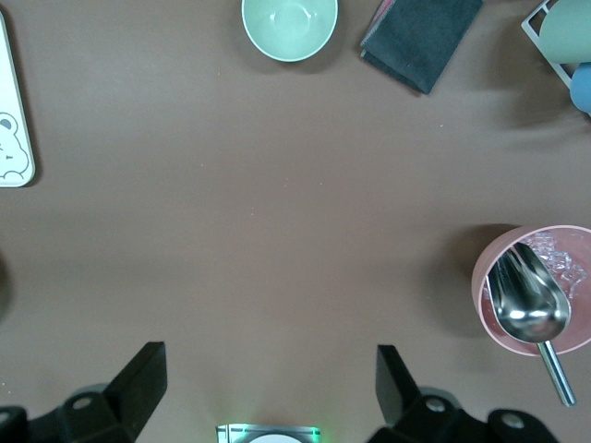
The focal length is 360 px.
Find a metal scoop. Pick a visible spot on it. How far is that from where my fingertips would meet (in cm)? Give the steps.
Where the fingertips would meet: pixel (274, 353), depth: about 16.4 cm
Metal scoop: pixel (526, 300), depth: about 51.1 cm
Ahead = object depth - fingertip depth = 51.1 - 16.4 = 34.7 cm
Right of the fingertips: about 34.1 cm
Down from the fingertips: about 5.2 cm
Total distance = sqrt(ahead^2 + right^2 + down^2) = sqrt(34.7^2 + 34.1^2 + 5.2^2) = 48.9 cm
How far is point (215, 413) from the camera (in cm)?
66.3
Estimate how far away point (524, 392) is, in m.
0.631
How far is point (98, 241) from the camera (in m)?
0.584
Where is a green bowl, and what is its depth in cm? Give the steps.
Pixel: (289, 26)
Edge pixels: (246, 31), (332, 31)
Apparent size = 332 - 246 = 86 px
Real size: about 11.1 cm
Distance from the camera = focal length * real size / apparent size = 360 * 11.1 / 86 = 46.5 cm
